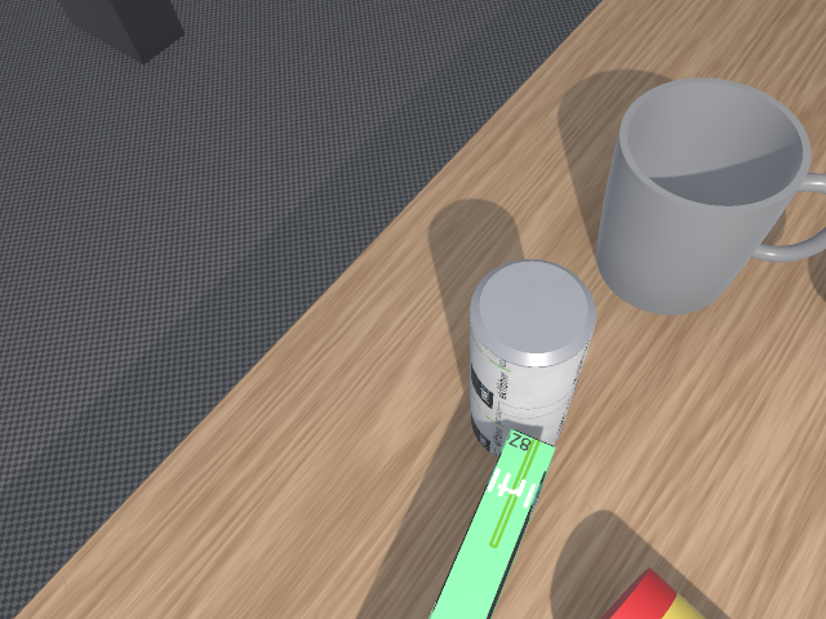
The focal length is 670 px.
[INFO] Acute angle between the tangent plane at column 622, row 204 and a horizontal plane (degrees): 89
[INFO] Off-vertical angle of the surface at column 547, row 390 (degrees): 0
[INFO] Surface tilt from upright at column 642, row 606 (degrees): 78
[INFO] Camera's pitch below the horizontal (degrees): 59
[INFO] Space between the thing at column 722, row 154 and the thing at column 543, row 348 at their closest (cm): 7.8
